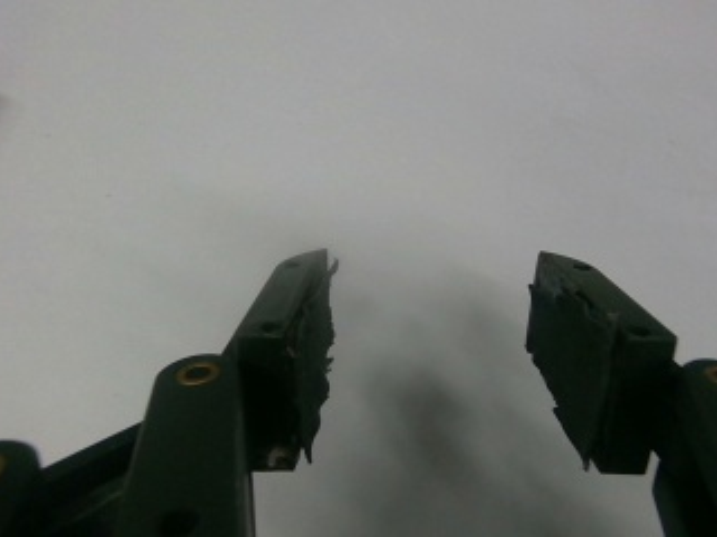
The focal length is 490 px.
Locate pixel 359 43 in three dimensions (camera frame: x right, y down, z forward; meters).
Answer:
(0.001, -0.096, 0.206)

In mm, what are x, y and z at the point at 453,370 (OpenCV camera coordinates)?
(26, 28, 132)

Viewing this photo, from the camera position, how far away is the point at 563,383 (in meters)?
0.084

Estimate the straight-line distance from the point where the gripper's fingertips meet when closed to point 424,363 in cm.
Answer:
2.9

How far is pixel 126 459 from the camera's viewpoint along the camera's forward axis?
0.213ft

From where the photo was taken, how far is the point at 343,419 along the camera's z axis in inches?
4.91

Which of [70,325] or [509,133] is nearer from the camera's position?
[70,325]

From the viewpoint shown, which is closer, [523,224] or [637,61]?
[523,224]

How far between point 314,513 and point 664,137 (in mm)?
179

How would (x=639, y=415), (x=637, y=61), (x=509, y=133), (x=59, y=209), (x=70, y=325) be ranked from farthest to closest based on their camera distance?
1. (x=637, y=61)
2. (x=509, y=133)
3. (x=59, y=209)
4. (x=70, y=325)
5. (x=639, y=415)

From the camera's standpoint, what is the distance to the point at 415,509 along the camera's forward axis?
0.374 feet

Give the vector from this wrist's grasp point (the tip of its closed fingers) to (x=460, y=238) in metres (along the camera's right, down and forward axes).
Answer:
(0.018, -0.016, 0.043)

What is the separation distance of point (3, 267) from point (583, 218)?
18.1cm

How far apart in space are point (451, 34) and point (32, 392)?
0.659 ft

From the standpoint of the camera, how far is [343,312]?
14.1 cm

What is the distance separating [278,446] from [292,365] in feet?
0.046

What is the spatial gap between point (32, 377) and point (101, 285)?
0.029 meters

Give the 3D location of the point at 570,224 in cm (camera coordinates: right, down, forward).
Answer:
(7.0, -1.5, 15.8)

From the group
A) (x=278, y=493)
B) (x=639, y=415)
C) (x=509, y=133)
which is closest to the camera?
(x=639, y=415)

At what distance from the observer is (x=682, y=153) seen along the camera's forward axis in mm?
175

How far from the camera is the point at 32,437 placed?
12.2cm

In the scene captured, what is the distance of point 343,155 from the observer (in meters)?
0.173

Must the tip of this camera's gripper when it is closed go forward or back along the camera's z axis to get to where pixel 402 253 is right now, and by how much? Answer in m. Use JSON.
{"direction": "forward", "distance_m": 0.040}

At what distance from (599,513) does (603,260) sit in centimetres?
7.5

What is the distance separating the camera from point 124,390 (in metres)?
0.129

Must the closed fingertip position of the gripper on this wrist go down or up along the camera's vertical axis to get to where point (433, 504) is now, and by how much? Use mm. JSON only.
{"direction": "down", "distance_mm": 50}

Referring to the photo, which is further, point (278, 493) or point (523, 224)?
point (523, 224)
